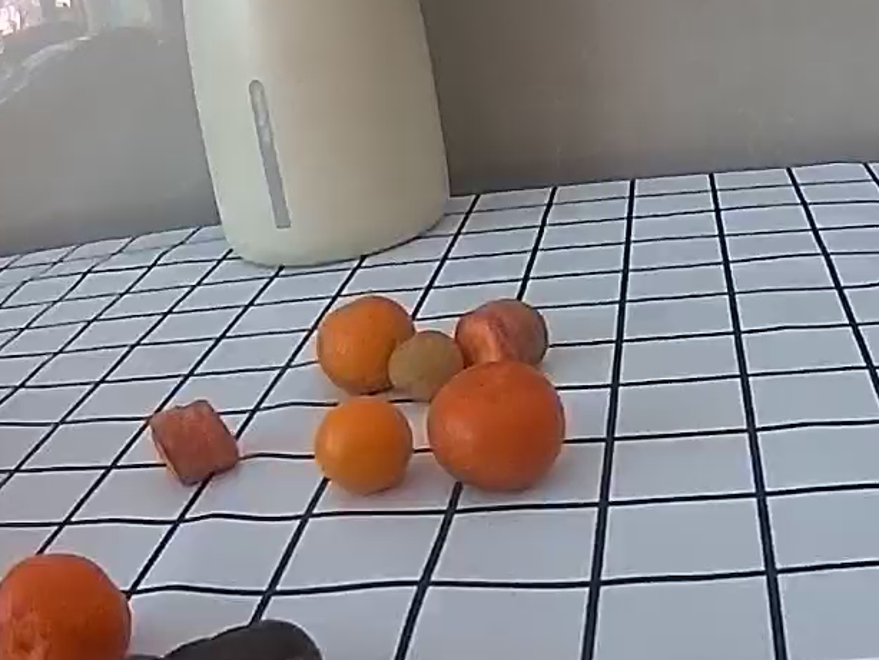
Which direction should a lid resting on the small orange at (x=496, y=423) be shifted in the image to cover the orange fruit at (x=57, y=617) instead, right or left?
left

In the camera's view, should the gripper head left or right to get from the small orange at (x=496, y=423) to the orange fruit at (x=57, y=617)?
left

